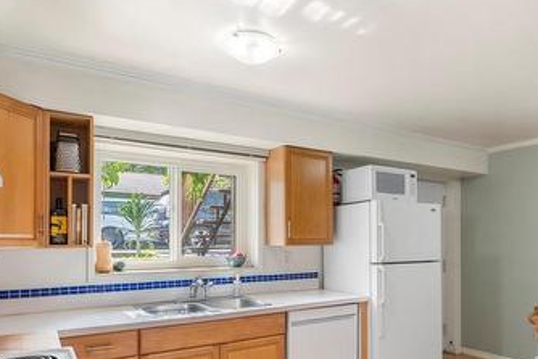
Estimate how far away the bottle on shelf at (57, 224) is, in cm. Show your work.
Edge pixels: (58, 197), (58, 245)
True size ≈ 26.3 cm
Apparent size = 245 - 197 = 48 px
Focal length ≈ 420 px
Depth = focal length × true size / apparent size = 420 × 26.3 / 48 = 230.1 cm
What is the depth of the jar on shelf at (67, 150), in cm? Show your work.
Edge pixels: (67, 132), (67, 172)
True size ≈ 22.3 cm
Apparent size = 172 - 132 = 40 px
Depth = focal length × true size / apparent size = 420 × 22.3 / 40 = 234.2 cm
